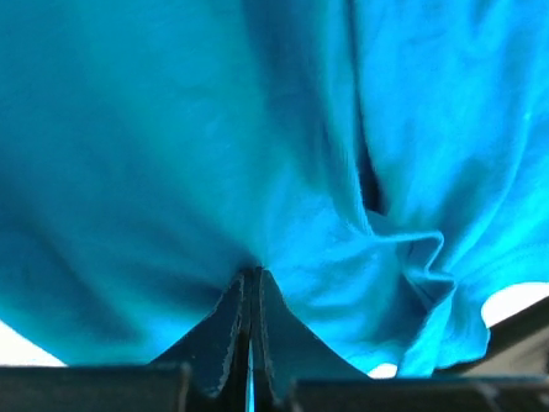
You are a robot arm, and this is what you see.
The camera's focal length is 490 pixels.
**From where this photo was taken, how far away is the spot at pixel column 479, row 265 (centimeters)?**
Around 21.3 cm

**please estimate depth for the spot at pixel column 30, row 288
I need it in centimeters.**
Around 11.5 cm

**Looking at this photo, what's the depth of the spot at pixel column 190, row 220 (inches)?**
Around 5.0 in

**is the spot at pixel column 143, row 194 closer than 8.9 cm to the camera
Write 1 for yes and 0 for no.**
0

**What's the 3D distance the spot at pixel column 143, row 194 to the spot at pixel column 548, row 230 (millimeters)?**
Around 189 mm

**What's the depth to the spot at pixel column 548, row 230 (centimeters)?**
Around 22.3 cm

